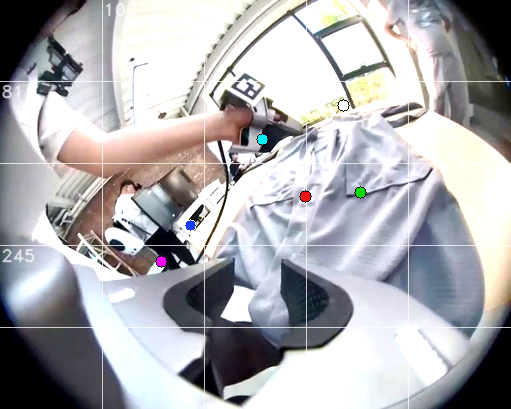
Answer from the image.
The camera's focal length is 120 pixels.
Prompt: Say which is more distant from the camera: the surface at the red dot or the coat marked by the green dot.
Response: the surface at the red dot

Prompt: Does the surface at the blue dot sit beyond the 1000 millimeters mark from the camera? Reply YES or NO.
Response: YES

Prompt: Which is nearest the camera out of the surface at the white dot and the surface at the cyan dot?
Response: the surface at the cyan dot

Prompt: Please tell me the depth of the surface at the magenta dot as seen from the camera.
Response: ~2183 millimeters

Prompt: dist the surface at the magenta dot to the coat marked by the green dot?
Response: ~3497 millimeters

